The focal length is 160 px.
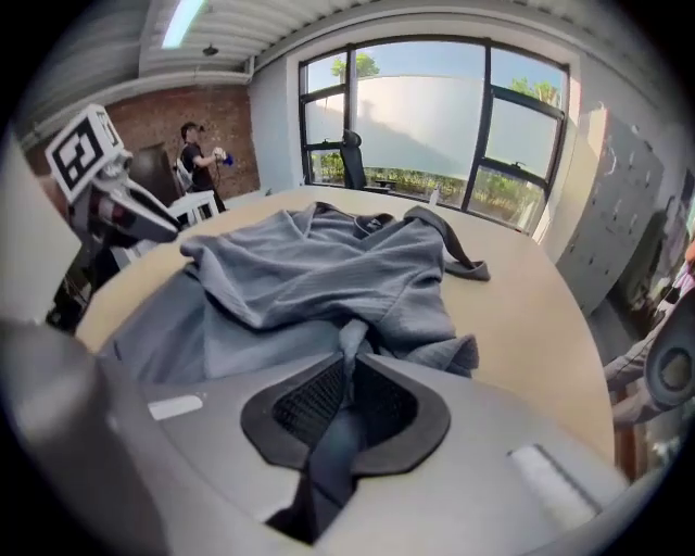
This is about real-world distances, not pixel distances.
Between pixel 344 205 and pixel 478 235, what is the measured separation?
372 mm

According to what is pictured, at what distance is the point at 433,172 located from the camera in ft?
5.503

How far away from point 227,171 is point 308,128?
162.0 cm

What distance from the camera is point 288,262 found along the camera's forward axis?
186 millimetres

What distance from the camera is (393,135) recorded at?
5.381 feet

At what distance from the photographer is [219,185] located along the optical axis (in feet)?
7.234

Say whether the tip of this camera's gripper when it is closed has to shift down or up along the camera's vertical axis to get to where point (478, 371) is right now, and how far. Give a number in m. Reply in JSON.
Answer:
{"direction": "down", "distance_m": 0.038}

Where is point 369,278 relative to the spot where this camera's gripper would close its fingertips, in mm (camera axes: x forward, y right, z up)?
(49, 23, 49)

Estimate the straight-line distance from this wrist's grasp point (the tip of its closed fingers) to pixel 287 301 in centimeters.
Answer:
7.0

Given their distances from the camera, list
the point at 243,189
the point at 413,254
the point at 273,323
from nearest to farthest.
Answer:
the point at 273,323
the point at 413,254
the point at 243,189

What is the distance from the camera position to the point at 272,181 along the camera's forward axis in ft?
8.779

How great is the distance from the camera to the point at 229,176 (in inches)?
90.03

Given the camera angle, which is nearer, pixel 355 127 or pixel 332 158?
pixel 355 127

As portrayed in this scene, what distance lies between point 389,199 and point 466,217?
0.264 metres

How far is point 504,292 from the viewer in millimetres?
190

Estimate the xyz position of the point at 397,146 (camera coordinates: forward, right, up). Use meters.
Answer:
(1.698, 0.564, 1.598)

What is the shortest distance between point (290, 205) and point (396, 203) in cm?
34.1

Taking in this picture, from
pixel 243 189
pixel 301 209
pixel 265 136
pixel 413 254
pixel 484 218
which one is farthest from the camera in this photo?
pixel 243 189

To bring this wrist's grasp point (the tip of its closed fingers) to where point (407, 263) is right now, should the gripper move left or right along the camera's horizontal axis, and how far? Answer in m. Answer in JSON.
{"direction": "right", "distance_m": 0.064}

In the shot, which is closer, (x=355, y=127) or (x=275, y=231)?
(x=275, y=231)

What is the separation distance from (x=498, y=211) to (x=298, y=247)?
2.334m

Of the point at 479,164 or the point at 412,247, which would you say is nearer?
the point at 412,247

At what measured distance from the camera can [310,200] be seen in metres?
0.523

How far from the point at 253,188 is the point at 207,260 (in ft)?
11.897

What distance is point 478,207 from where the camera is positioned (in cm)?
160.9

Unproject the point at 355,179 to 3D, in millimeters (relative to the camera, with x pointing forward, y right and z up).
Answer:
(1470, 28, 922)

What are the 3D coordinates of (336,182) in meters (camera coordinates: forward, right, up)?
(2.462, -0.272, 1.487)
